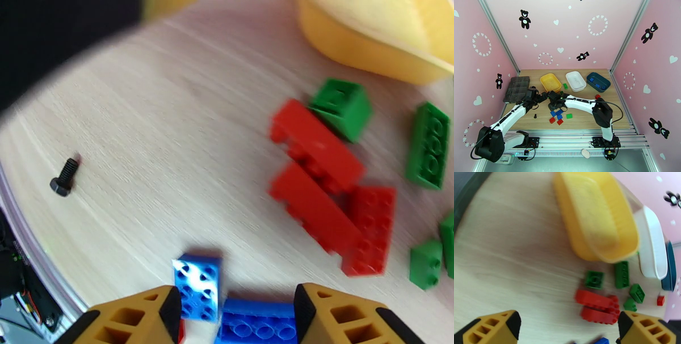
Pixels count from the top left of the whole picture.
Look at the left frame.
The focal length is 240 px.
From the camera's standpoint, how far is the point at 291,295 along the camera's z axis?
0.534 ft

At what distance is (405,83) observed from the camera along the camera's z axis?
152 mm

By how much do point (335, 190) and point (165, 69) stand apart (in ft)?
0.524

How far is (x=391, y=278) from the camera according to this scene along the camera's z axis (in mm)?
152

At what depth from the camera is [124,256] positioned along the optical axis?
7.10 inches

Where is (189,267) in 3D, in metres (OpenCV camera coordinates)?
(-0.030, 0.062, 0.154)

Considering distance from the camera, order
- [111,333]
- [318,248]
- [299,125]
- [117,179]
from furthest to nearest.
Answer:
1. [117,179]
2. [318,248]
3. [299,125]
4. [111,333]

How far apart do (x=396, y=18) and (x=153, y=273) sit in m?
0.332

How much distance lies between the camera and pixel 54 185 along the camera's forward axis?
0.170 meters

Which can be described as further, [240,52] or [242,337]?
[240,52]

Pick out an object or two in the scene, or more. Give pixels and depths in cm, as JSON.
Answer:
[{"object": "dark screw", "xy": [63, 178], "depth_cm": 17.6}, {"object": "flat blue brick", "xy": [258, 327], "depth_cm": 14.4}, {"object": "smaller blue brick", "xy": [195, 286], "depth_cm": 15.3}]

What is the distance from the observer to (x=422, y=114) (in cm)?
13.6

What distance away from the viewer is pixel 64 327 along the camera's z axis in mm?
194

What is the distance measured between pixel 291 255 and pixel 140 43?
0.223 meters

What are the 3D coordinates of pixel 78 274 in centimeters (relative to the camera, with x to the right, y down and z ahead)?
(-15.8, 9.9, 18.8)

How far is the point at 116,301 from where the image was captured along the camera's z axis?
69 millimetres

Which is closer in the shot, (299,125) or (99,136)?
(299,125)

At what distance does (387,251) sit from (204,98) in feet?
0.575
